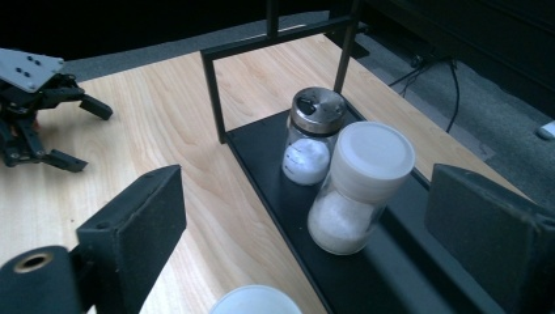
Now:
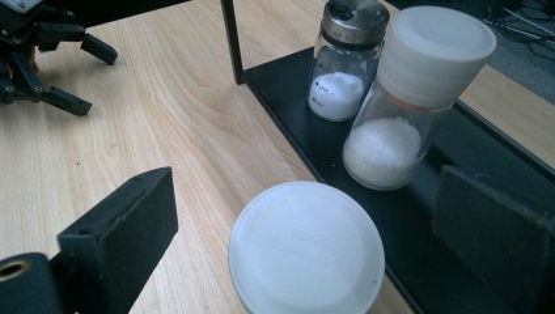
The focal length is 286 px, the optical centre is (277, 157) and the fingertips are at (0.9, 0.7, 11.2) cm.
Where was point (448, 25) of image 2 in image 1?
[381, 143]
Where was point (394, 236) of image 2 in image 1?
[348, 297]
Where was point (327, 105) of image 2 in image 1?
[297, 173]
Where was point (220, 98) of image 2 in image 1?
[204, 157]
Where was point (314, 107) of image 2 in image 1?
[287, 173]
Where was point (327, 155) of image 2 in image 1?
[296, 218]
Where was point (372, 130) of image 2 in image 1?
[331, 203]
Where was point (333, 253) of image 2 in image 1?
out of view
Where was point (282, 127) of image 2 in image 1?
[257, 190]
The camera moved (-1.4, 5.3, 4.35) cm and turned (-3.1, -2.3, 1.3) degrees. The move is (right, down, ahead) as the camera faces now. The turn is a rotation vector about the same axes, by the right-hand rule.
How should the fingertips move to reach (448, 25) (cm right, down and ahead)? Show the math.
Match in image 1: (381, 143)
Lens distortion: small
With the camera's turn undone = (381, 143) rotated by (3.1, 2.3, -1.3) degrees = (394, 125)
Disparity in y = 125 − 25 = 100 px
Pixels from centre = 125 − 157 = -32 px
Depth = (focal length × move down − pixels from centre × move ahead) ÷ disparity = (286 × 5.3 − (-32) × 4.35) ÷ 100 = (1515.8 − (-139.2)) ÷ 100 = 1655 ÷ 100 = 16.6 cm
Right of the camera ≈ 10.1 cm
Down from the camera ≈ -7.8 cm
Offset = (right, down, depth) − fingertips = (10.1, -7.8, 16.6) − (0.9, 0.7, 11.2) = (9.2, -8.5, 5.4) cm
Would closing now pinch that exact spot? no
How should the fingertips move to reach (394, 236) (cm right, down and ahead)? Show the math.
Match in image 1: (348, 297)
Lens distortion: small
With the camera's turn undone = (348, 297) rotated by (3.1, 2.3, -1.3) degrees = (361, 278)
Disparity in y = 278 − 236 = 42 px
Pixels from centre = 278 − 157 = 121 px
Depth = (focal length × move down − pixels from centre × move ahead) ÷ disparity = (286 × 5.3 − 121 × 4.35) ÷ 42 = (1515.8 − 526.35) ÷ 42 = 989.45 ÷ 42 = 23.6 cm
Right of the camera = (x − centre x) × depth ÷ focal length = (394 − 277) × 23.6 ÷ 286 = 9.7 cm
Down from the camera = (y − centre y) × depth ÷ focal length = (236 − 157) × 23.6 ÷ 286 = 6.5 cm
Offset = (right, down, depth) − fingertips = (9.7, 6.5, 23.6) − (0.9, 0.7, 11.2) = (8.8, 5.8, 12.4) cm
Would closing now pinch that exact spot? no
